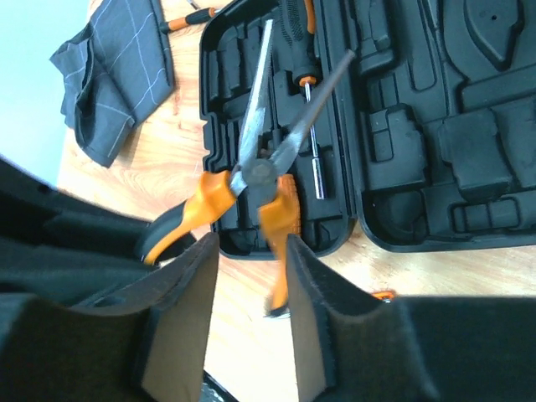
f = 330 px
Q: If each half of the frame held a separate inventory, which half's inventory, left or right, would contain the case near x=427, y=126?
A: Right.
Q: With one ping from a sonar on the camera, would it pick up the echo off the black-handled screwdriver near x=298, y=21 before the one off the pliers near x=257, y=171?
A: No.
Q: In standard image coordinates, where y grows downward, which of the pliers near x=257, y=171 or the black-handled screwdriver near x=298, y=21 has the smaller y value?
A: The black-handled screwdriver.
